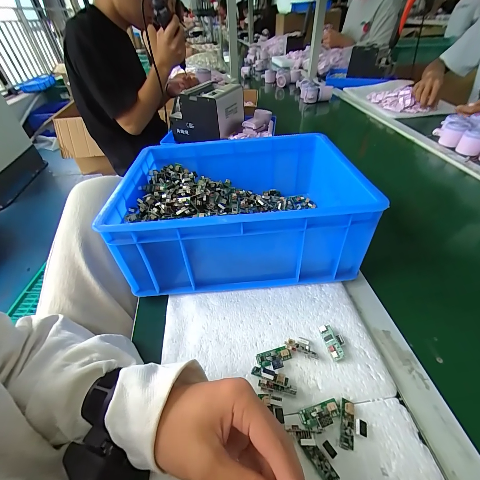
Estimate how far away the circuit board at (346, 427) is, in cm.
23.5
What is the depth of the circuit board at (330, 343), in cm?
29.0
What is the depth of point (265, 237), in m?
0.344
